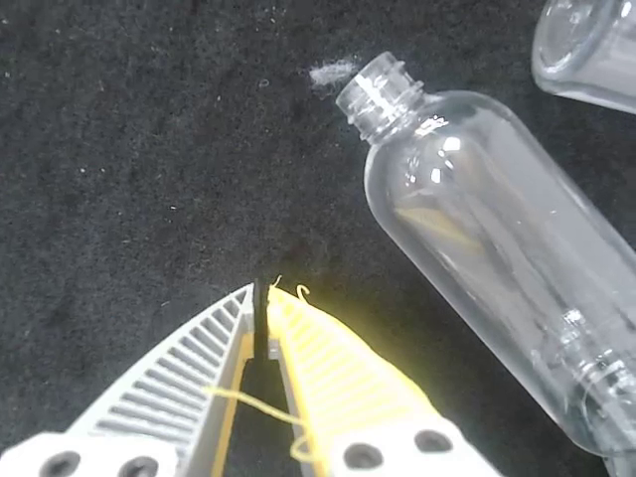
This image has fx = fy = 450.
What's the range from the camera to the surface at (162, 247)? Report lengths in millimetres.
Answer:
152 mm.
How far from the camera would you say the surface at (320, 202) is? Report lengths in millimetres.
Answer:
149 mm.
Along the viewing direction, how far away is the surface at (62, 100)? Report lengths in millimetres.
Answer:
150 mm.
